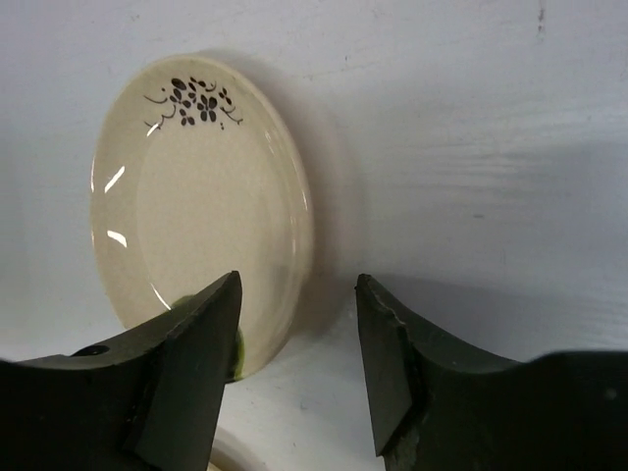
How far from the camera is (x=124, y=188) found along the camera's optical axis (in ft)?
0.725

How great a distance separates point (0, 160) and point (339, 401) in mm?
341

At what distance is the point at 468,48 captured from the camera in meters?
0.122

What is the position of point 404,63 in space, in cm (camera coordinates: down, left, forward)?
(-6.2, -3.1, 13.3)

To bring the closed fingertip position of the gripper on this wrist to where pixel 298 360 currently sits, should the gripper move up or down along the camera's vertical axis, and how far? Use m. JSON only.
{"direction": "down", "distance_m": 0.037}

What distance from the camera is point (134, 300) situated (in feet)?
0.711

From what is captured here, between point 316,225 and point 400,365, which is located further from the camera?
point 316,225

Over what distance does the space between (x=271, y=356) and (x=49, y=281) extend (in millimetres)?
222

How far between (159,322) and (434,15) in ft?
0.417

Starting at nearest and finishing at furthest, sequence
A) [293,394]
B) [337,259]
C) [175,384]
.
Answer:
[175,384]
[337,259]
[293,394]

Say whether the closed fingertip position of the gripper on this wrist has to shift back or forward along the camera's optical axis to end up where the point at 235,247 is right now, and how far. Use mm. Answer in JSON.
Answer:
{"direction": "forward", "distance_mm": 34}

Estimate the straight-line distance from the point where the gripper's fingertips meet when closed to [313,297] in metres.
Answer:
0.018

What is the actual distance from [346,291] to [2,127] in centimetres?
32.8

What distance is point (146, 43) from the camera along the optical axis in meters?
0.203

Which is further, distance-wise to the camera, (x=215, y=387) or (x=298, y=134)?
(x=298, y=134)

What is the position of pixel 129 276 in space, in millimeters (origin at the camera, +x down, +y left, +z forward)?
(20, 107, 222)

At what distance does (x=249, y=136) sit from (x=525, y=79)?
0.108m

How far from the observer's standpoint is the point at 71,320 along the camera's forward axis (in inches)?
11.14

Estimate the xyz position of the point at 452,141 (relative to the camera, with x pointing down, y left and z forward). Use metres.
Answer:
(-0.033, -0.046, 0.128)

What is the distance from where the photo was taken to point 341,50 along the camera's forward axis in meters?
0.145

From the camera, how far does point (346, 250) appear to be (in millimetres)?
153

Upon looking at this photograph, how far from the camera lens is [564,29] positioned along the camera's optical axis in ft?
0.356

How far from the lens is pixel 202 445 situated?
3.78 inches

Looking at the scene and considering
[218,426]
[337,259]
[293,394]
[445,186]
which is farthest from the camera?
[218,426]

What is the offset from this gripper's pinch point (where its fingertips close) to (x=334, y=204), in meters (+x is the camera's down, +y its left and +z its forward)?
(-0.031, -0.014, 0.004)

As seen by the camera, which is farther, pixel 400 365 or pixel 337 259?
pixel 337 259

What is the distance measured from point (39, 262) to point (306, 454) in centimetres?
25.9
